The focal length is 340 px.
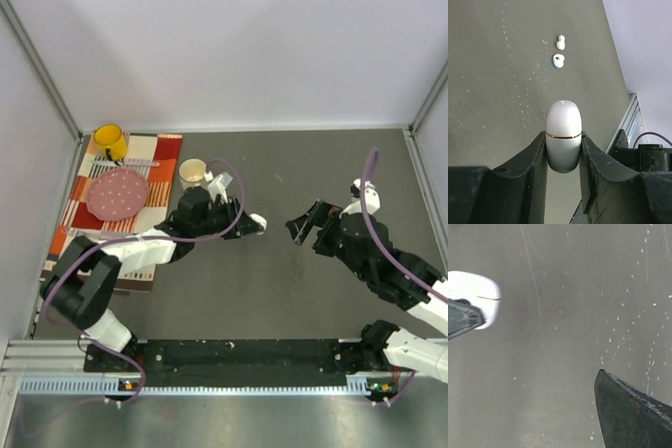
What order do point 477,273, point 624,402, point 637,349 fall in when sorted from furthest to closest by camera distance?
point 477,273
point 637,349
point 624,402

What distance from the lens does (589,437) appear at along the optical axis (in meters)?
0.36

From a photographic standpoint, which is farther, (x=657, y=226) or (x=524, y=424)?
(x=524, y=424)

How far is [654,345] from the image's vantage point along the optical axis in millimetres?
351

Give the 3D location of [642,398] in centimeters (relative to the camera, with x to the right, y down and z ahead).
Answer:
(2.6, 2.0, 11.7)

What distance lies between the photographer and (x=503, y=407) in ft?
1.35

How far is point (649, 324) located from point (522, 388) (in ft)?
0.52

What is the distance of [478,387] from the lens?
43.0 centimetres

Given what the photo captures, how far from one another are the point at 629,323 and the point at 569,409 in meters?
0.11

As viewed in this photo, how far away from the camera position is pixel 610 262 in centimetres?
38.1

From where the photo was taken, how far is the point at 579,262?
39.6 centimetres

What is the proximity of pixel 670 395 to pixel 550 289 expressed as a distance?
17.2 centimetres

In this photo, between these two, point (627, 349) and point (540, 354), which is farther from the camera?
point (540, 354)

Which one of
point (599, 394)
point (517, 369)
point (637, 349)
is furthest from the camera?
point (517, 369)

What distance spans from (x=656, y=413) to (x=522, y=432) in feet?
1.03

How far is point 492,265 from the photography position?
447 mm

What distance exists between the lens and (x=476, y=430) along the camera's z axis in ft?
1.39

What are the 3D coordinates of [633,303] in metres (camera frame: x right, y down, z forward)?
(0.073, -0.033, 0.365)

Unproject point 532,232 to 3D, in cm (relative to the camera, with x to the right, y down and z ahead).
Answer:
(-3.5, -13.0, 42.8)

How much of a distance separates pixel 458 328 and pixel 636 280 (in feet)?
0.64

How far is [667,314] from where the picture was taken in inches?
13.79

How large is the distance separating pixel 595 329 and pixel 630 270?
0.230 feet

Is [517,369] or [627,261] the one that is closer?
[627,261]
